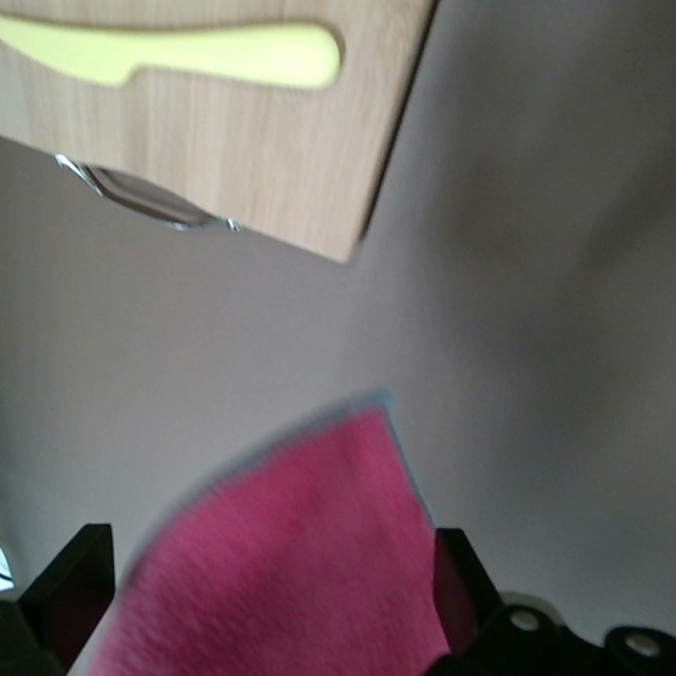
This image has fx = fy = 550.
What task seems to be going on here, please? Picking up or moving a cloth
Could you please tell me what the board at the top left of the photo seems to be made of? It seems to be made of light-coloured wood, or something with a wood-grain finish.
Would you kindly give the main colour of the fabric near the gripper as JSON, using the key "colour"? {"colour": "pink"}
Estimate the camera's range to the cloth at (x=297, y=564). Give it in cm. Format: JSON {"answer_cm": 16}
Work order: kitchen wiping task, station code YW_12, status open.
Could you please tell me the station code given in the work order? The station code in the work order is YW_12.
